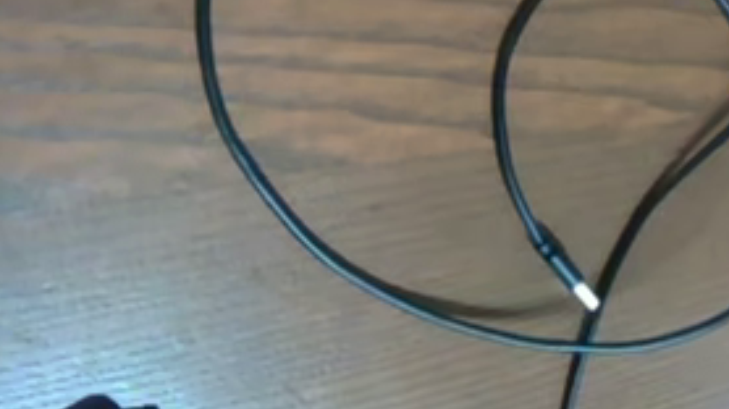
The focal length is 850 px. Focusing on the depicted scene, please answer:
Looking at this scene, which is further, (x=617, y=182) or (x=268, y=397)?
(x=617, y=182)

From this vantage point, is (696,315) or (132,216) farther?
(696,315)

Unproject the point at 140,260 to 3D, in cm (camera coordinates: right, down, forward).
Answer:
(-6.9, 1.7, 29.1)

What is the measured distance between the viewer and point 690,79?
14.57 inches

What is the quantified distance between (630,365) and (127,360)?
211 millimetres

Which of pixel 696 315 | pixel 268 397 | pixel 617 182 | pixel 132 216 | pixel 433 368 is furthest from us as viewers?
pixel 696 315

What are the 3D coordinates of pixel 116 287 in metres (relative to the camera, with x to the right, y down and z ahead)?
(-0.076, 0.025, 0.290)

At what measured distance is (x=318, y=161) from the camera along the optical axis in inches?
12.17

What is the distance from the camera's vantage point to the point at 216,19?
29.0cm

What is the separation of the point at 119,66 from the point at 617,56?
0.198m

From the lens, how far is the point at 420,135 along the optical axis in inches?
12.70

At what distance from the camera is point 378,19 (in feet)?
1.021

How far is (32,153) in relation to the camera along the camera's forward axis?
0.276 metres

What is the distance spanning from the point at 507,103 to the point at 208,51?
116 mm

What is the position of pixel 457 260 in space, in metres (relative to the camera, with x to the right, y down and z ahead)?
(0.037, 0.022, 0.335)

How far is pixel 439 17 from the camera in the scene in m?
0.320

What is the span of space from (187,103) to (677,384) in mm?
253

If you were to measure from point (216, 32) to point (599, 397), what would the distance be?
22.1cm

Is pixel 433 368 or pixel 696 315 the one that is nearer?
pixel 433 368

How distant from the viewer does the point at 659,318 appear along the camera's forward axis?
377 millimetres

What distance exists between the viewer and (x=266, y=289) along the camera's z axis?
30.8cm

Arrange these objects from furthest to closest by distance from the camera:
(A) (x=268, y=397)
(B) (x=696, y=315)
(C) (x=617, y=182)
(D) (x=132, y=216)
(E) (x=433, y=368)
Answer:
1. (B) (x=696, y=315)
2. (C) (x=617, y=182)
3. (E) (x=433, y=368)
4. (A) (x=268, y=397)
5. (D) (x=132, y=216)

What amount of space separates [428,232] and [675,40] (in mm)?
146
